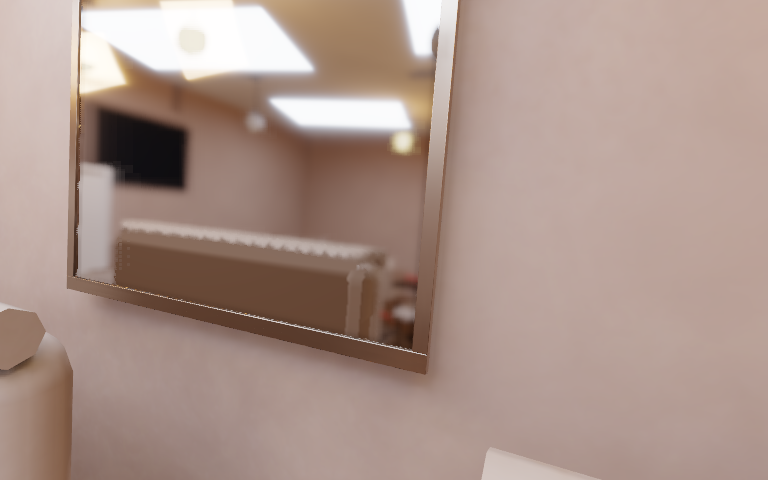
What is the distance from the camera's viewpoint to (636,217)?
816 millimetres

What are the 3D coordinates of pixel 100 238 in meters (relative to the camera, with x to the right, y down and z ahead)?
(-1.028, -0.005, 1.388)

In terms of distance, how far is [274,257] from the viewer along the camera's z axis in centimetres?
109.3

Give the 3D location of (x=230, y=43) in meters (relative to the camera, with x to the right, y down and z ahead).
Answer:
(-0.452, -0.579, 1.127)

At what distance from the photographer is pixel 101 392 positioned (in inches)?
60.42

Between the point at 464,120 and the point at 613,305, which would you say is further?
the point at 464,120

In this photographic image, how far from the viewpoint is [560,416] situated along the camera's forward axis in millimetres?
887

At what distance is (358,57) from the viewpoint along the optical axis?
3.184ft

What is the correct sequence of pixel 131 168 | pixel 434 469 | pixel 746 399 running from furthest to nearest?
1. pixel 131 168
2. pixel 434 469
3. pixel 746 399

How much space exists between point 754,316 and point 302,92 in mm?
1130

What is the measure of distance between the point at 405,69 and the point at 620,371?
0.845m

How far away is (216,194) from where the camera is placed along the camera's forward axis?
45.99 inches

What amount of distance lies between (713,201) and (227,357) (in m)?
1.366

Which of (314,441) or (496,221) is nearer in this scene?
(496,221)

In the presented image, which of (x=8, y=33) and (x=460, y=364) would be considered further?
(x=8, y=33)

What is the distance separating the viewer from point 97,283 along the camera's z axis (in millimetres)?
1391

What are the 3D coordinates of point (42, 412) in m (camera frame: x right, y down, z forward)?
(-0.475, 0.240, 0.532)

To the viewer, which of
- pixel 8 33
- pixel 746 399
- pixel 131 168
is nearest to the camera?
pixel 746 399

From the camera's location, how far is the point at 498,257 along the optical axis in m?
0.928

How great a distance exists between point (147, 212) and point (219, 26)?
0.641 metres

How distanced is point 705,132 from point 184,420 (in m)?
1.707

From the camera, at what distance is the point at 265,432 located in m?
1.221

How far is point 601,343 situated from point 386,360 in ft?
1.624
